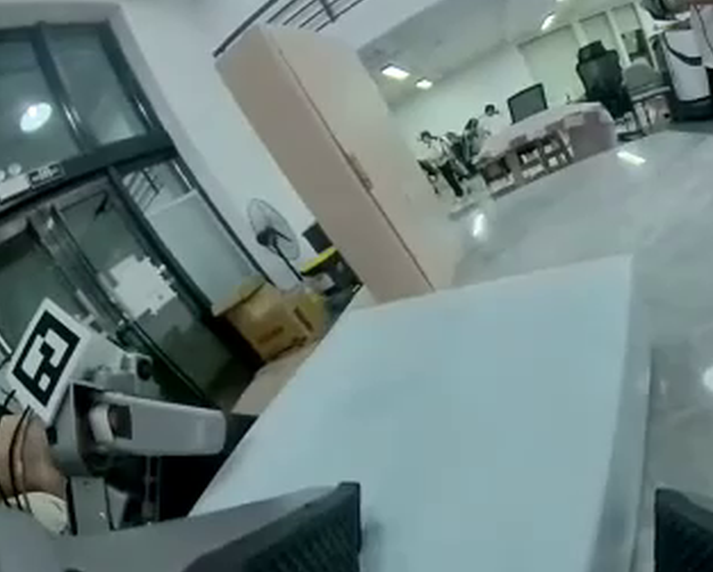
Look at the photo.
Input: is the camera less than 600 millimeters away from the point at column 256, row 85
Output: yes
Input: I'd like to know which is nearer the camera: the point at column 324, row 263 or the point at column 654, row 215.
Output: the point at column 654, row 215
Input: Say the depth of the point at column 370, row 103. No need to be exact.
Output: about 439 millimeters
Input: Depth to the point at column 329, row 201, please. No need to be exact.
Output: about 331 millimeters
Input: How far is the point at column 256, row 85 away from the point at column 329, row 201? No need to be exact.
Output: about 123 millimeters
Input: Find the depth of the point at column 244, row 103. No need to be exact.
Output: about 317 millimeters
Input: how far is it the point at column 370, row 103 to the point at column 654, row 215
No need to be exact.
Output: about 369 millimeters
